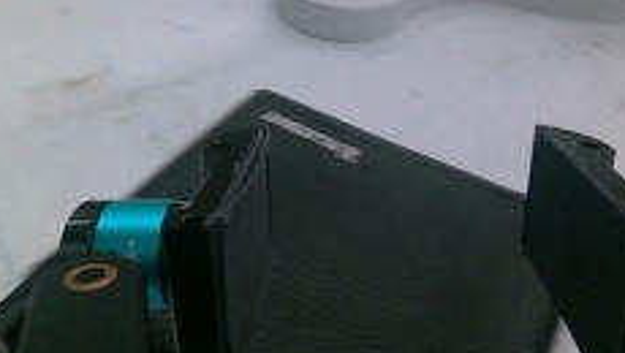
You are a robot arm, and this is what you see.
The z-distance from the camera to pixel (245,120) is 19.5 cm.
The range from the camera to pixel (308,224) is 15.9 cm.
Checking pixel (139,226) against pixel (55,69), the farther from the camera turns out to be pixel (55,69).
The segment joining pixel (139,226) and pixel (28,180) has a length of 11.8 cm.
